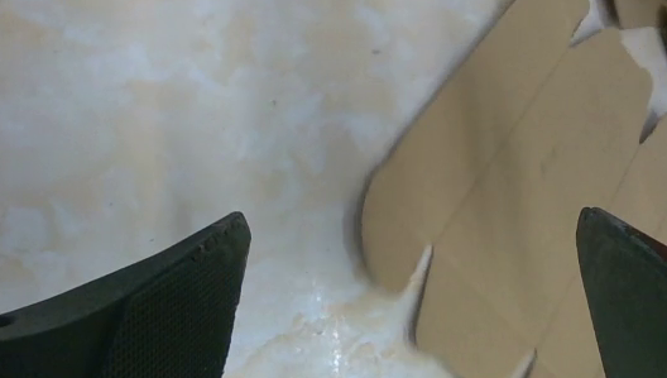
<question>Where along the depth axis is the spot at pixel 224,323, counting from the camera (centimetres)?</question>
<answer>13.7 cm.</answer>
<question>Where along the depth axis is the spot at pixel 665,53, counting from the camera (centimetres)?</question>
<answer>39.3 cm.</answer>
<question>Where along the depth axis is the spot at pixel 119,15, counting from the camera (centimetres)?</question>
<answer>23.6 cm.</answer>
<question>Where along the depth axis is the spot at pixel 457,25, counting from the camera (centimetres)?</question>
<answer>31.0 cm.</answer>
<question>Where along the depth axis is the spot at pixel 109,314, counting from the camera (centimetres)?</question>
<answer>8.9 cm.</answer>
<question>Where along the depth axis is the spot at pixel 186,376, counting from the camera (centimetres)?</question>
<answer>11.6 cm.</answer>
